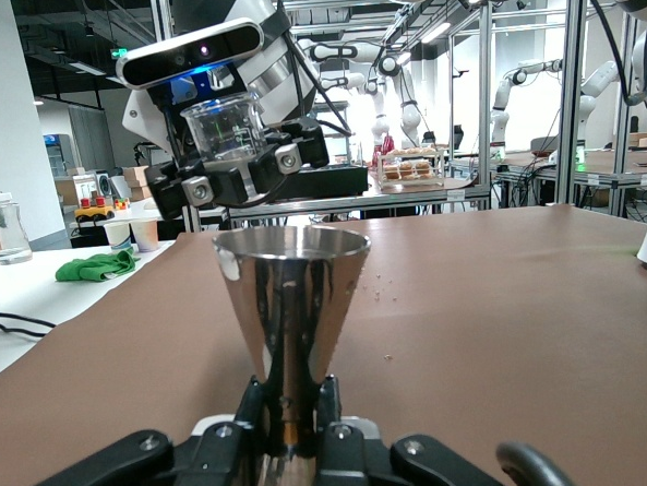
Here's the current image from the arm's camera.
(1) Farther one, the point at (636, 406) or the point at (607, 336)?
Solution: The point at (607, 336).
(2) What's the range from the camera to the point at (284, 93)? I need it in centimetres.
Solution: 35.0 centimeters.
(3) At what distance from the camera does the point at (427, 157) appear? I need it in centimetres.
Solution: 217.6 centimeters.
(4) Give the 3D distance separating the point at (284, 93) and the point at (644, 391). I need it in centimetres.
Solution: 41.6 centimeters.
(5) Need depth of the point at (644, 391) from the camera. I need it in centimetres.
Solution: 38.1 centimeters.
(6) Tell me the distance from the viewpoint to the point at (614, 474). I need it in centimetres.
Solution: 29.2 centimeters.
